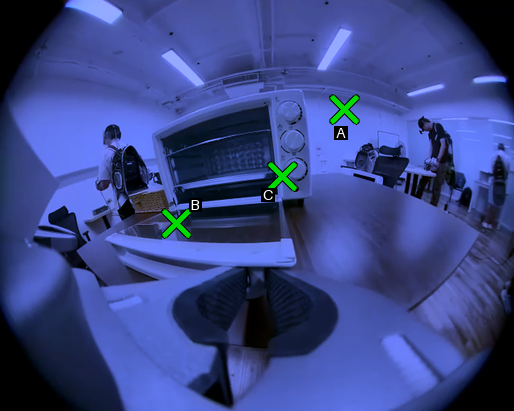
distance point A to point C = 456 cm.
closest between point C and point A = Point C.
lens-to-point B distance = 26 cm.
